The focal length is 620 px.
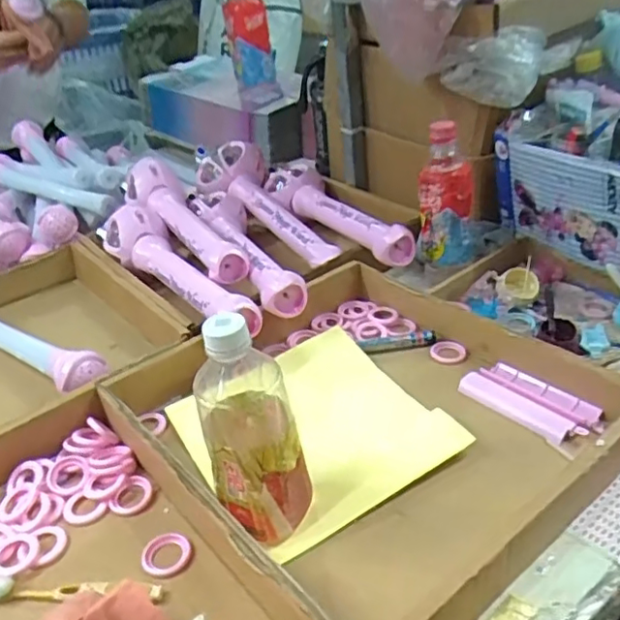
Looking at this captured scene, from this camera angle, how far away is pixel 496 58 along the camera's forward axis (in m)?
0.715

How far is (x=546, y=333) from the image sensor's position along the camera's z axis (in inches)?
25.49

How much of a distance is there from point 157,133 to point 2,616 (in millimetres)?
1180

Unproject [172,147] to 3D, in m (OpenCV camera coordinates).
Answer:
(-0.307, -0.363, 1.397)

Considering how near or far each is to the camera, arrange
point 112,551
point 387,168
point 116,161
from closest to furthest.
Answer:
1. point 112,551
2. point 387,168
3. point 116,161

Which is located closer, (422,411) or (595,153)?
(422,411)

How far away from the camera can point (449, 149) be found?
712mm

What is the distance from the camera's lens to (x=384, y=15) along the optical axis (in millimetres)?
727

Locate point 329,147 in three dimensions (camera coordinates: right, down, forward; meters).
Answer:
(0.033, -0.267, 1.028)

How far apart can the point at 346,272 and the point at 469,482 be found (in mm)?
315

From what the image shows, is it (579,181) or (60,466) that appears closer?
(60,466)

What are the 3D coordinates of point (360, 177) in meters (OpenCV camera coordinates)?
(0.079, -0.204, 0.963)

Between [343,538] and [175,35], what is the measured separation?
186.1cm

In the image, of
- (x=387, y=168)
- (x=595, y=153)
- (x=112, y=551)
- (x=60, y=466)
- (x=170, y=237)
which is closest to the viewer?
(x=112, y=551)

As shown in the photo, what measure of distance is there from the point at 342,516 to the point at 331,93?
65.0 centimetres

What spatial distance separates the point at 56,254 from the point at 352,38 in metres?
0.497

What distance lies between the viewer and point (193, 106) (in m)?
1.273

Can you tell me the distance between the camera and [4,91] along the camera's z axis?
3.650 feet

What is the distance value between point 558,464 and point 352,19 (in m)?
0.581

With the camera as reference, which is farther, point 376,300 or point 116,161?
point 116,161

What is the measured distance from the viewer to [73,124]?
2104 millimetres

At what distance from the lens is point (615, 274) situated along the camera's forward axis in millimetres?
717

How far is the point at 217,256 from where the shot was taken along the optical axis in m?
0.699
